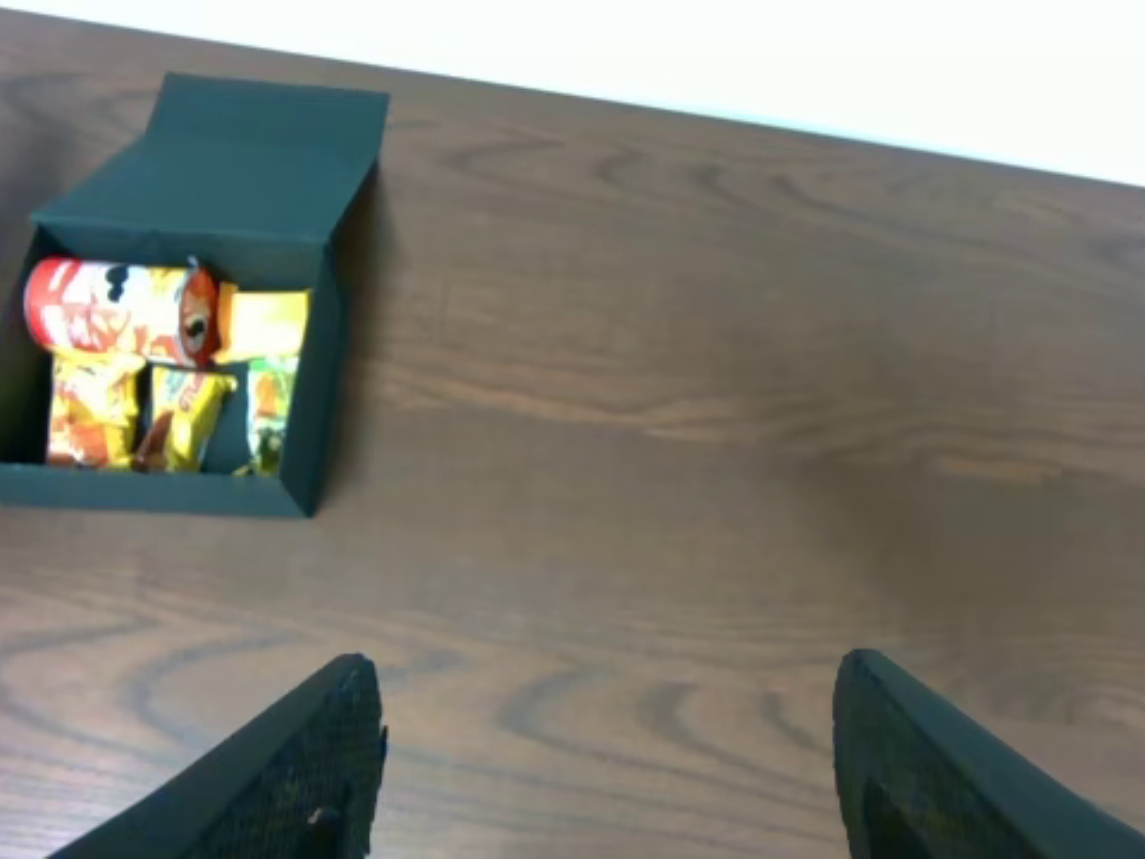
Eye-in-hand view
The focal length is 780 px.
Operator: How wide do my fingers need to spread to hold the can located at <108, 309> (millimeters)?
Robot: Maybe 60 mm.
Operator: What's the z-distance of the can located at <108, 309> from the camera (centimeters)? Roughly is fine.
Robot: 51 cm.
